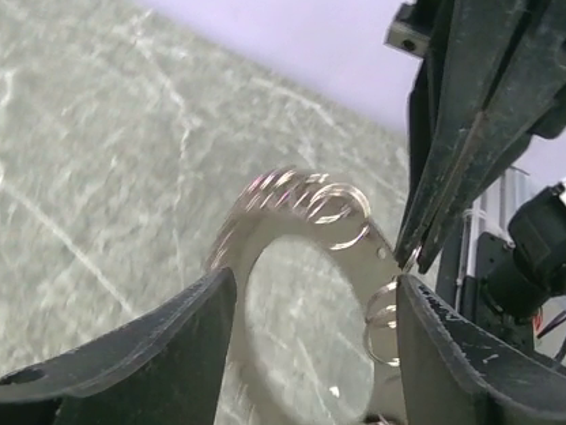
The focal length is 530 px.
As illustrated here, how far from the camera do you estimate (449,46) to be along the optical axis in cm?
15.1

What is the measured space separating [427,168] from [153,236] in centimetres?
37.7

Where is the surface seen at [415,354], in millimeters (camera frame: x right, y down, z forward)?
(28, 31, 112)

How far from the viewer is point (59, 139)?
0.548 meters

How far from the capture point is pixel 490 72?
0.489ft

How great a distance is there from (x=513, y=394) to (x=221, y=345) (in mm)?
83

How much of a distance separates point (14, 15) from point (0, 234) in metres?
0.341

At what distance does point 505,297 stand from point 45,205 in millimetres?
457

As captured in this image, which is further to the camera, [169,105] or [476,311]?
[169,105]

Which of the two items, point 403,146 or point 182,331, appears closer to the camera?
point 182,331

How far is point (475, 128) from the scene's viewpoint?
0.153m

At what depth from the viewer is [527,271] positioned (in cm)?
51.6

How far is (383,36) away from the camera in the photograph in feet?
2.415

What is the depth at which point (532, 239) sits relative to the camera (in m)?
0.486

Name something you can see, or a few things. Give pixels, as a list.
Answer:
- keyring (257, 207)

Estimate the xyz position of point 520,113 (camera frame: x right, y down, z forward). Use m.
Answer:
(0.069, -0.029, 0.149)

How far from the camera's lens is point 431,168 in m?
0.160

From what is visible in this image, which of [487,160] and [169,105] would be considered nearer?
[487,160]
